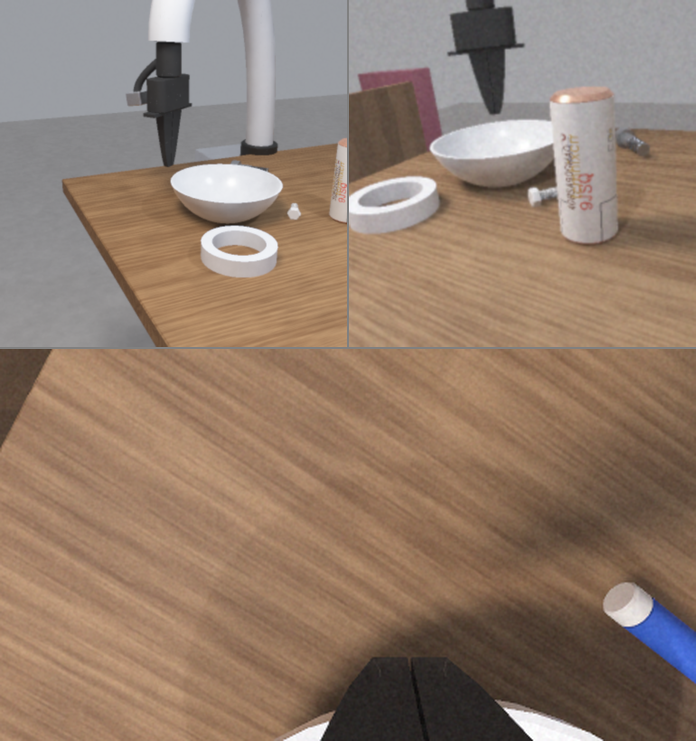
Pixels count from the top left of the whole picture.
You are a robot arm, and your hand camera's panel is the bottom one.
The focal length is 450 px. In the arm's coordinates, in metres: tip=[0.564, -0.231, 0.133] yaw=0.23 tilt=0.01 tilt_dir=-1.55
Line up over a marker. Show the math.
Marker: at (684, 649)
Where the gripper would land: (393, 584)
Offset right in the image ≈ 0.107 m
Offset up in the image ≈ -0.020 m
Image right, in the arm's axes = (cos(yaw), sin(yaw)) = (cos(0.23), sin(0.23)) = (0.974, 0.228)
Image up, in the arm's axes = (-sin(yaw), cos(yaw)) = (-0.228, 0.974)
Move = offset right × image right + offset up × image up = 0.107 × (0.974, 0.228) + (-0.020) × (-0.228, 0.974) = (0.109, 0.005) m
Target = tip + move = (0.564, -0.231) + (0.109, 0.005) = (0.673, -0.226) m
Length of the move = √(0.109² + 0.005²) = 0.109 m
Lined up before the move (within 0.02 m)? 0.109 ≥ 0.02, so no
